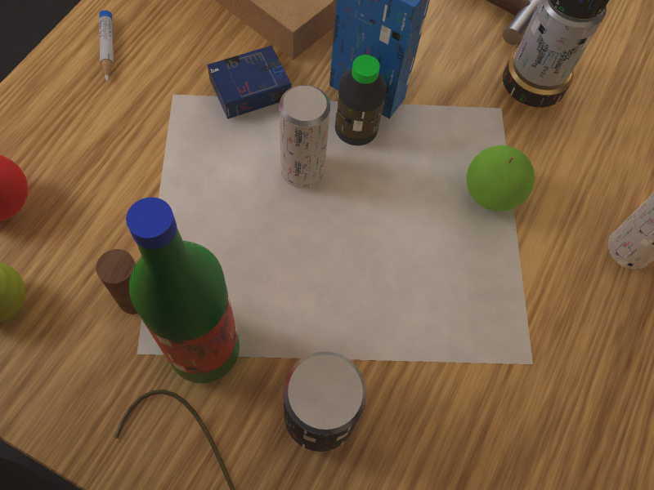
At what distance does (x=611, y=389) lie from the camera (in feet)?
2.312

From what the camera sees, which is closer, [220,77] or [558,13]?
[558,13]

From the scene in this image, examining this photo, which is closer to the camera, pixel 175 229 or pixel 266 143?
pixel 175 229

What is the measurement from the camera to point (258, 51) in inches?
32.87

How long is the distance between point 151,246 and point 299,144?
302mm

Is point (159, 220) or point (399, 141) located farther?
point (399, 141)

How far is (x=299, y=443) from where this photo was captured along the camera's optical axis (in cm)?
65.4

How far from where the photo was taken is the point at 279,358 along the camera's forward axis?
0.700 metres

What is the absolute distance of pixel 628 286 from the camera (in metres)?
0.758

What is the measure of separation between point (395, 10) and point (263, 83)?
20.2cm

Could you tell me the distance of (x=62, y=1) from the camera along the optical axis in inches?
78.38

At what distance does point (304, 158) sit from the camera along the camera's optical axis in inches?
28.57

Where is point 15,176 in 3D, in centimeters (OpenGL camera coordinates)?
(-33.9, 7.4, -71.6)

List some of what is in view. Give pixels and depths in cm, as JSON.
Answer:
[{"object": "cylinder", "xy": [117, 277], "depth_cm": 63.4}, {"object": "can", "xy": [553, 45], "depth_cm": 76.5}, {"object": "marker", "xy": [105, 42], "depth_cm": 84.8}, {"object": "bottle", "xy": [360, 101], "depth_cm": 74.4}]

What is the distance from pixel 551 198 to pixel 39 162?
24.37 inches

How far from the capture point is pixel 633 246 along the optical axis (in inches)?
28.56

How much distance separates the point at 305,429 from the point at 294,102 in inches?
12.83

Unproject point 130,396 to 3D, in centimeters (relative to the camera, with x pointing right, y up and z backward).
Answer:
(-20.2, -15.6, -67.5)
